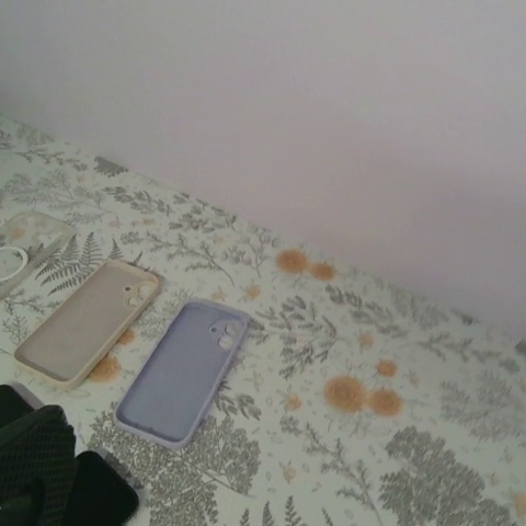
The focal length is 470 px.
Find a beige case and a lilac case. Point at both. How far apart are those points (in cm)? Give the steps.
Beige case: at (71, 340), depth ≈ 47.5 cm
Lilac case: at (164, 402), depth ≈ 44.1 cm
Offset in the image plane ≈ 11.7 cm
Depth offset = 47.5 - 44.1 = 3.4 cm
Distance = sqrt(offset in the image plane^2 + depth offset^2) = sqrt(11.7^2 + 3.4^2) = 12.2 cm
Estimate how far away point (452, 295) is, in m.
0.54
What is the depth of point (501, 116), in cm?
38.2
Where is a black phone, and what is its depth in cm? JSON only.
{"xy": [0, 408], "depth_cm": 41.5}
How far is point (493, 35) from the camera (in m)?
0.35
